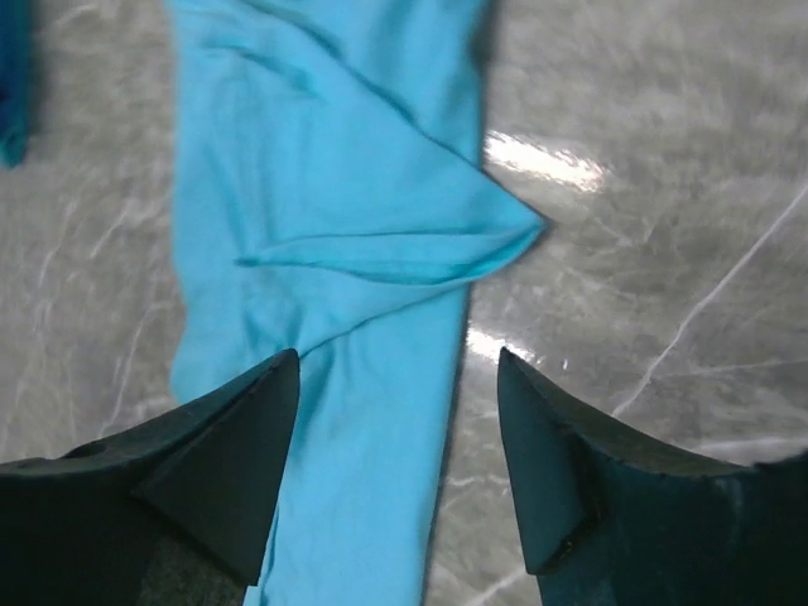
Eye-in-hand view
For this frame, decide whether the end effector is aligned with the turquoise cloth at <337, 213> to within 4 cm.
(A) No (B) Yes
(A)
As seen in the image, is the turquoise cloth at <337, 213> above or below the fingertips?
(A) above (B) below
(A)
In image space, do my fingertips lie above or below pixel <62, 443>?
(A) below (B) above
(B)
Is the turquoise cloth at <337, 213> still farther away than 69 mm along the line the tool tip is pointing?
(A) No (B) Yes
(B)
